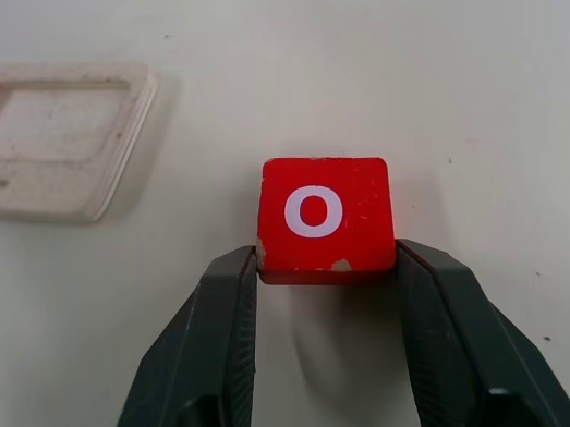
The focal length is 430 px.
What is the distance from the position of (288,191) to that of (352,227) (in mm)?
18

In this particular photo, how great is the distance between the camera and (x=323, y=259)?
0.313ft

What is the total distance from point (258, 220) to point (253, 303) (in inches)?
0.84

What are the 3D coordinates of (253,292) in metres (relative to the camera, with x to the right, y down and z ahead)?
(-0.006, 0.016, 0.089)

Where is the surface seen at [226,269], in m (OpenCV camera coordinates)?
(-0.011, 0.010, 0.080)

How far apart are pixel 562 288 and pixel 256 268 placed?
8.0 cm

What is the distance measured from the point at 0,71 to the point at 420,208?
164 mm

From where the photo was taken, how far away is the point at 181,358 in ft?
0.208

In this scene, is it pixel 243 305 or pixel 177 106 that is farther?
pixel 177 106

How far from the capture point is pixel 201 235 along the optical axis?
12.9 cm

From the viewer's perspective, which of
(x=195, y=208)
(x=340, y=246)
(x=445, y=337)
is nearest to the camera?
(x=445, y=337)

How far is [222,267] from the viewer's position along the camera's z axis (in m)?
0.082

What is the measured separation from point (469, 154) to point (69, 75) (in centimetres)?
14.3

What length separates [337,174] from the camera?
0.344 feet

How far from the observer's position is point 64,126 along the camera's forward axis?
153 mm

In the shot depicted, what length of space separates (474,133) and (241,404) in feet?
0.360

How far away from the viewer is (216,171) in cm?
14.0

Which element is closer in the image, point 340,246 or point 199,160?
point 340,246

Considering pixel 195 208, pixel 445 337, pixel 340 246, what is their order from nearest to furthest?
pixel 445 337 < pixel 340 246 < pixel 195 208

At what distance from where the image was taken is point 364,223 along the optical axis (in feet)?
0.322

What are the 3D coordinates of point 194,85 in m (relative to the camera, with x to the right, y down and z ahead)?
(-0.033, -0.047, 0.161)

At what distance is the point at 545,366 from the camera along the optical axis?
0.060 m

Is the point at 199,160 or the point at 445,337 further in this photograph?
the point at 199,160
